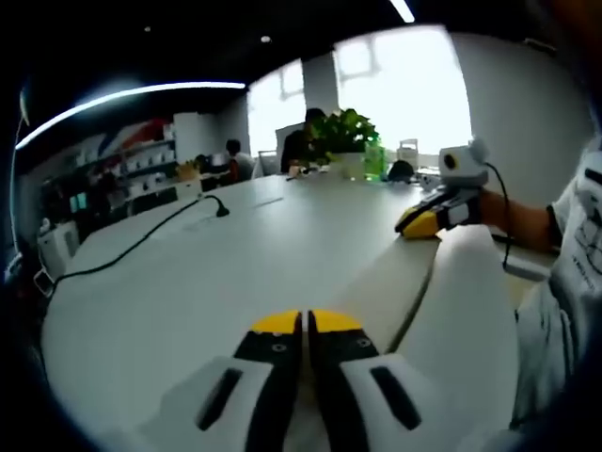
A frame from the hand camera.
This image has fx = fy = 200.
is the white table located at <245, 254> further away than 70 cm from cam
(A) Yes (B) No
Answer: B
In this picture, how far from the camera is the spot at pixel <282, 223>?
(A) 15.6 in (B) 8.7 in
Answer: A
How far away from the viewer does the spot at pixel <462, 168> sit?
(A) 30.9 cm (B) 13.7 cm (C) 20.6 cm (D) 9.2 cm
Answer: C
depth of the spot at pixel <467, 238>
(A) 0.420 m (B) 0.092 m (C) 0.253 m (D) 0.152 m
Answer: C
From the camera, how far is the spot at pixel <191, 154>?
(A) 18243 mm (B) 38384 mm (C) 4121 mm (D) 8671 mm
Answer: C
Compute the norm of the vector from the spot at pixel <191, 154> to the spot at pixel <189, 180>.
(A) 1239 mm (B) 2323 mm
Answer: B
